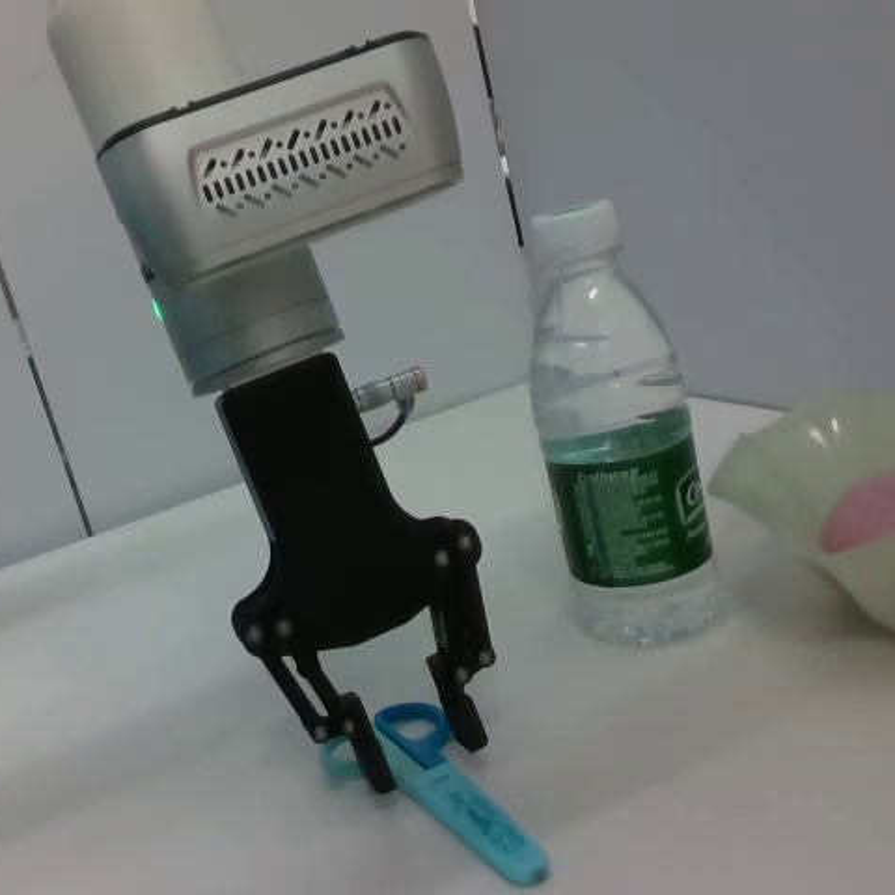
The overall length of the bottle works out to 17.7 centimetres.
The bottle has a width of 5.7 centimetres.
